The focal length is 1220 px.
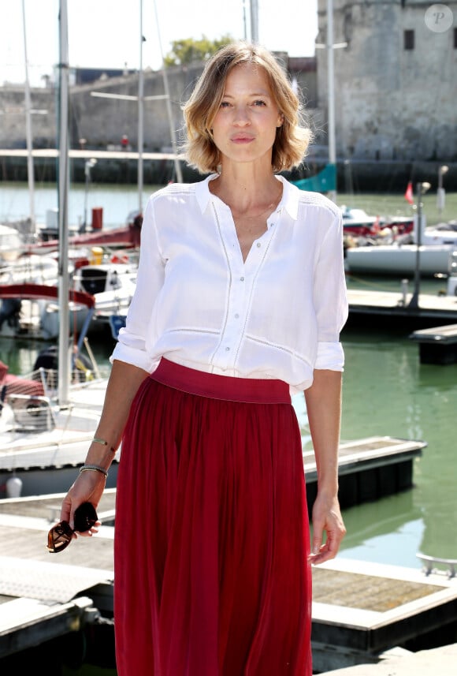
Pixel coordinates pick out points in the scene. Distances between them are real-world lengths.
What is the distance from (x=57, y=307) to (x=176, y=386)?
541 inches

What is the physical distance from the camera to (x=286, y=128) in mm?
2068

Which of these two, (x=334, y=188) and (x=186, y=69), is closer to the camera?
(x=334, y=188)

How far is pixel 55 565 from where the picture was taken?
16.8 feet

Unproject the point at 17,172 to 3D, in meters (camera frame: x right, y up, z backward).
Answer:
(-6.27, 4.92, -36.38)

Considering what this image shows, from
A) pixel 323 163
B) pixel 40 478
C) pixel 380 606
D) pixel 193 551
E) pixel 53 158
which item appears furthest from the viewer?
pixel 323 163

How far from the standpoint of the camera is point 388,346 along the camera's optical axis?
15648 millimetres

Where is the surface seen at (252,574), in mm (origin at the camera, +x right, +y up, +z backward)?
(39, -379, -1960)

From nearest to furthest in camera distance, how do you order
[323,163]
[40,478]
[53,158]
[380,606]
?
[380,606] < [40,478] < [53,158] < [323,163]

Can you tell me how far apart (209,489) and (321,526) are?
0.19 m

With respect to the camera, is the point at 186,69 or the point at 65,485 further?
the point at 186,69

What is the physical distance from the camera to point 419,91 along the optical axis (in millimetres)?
50469

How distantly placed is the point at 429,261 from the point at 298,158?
19.2 metres

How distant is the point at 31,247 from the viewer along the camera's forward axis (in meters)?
18.0

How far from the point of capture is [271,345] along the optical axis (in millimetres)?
1945

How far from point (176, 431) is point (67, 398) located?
23.3ft

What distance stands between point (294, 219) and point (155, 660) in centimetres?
74

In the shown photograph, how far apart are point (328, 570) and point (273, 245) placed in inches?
131

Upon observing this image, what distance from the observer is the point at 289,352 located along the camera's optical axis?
6.40 feet

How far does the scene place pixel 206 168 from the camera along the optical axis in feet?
6.93

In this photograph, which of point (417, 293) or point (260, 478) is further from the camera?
point (417, 293)

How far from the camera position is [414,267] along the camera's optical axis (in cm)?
2119

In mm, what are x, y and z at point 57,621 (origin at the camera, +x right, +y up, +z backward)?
(-640, -1059, -4566)
